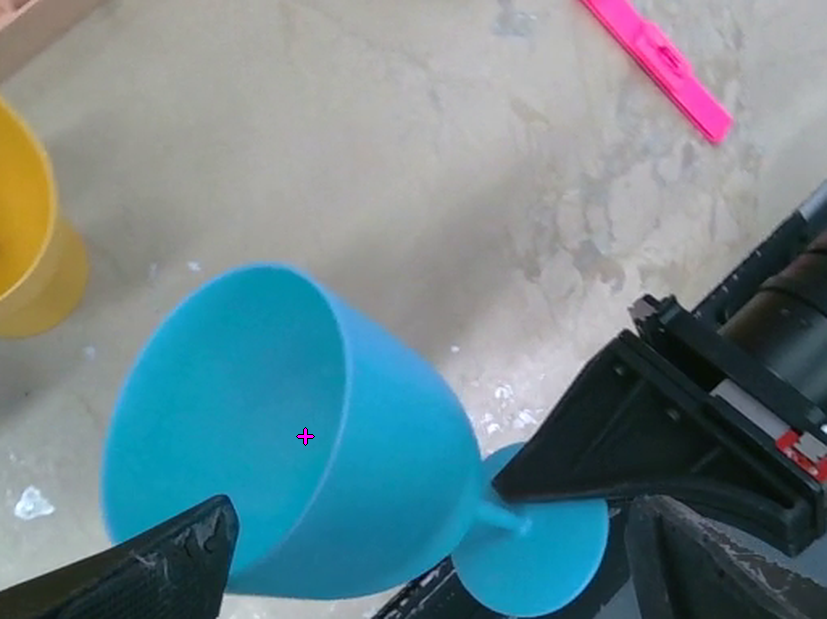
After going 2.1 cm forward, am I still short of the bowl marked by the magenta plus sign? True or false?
true
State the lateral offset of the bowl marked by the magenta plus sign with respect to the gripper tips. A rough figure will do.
left: 4 cm
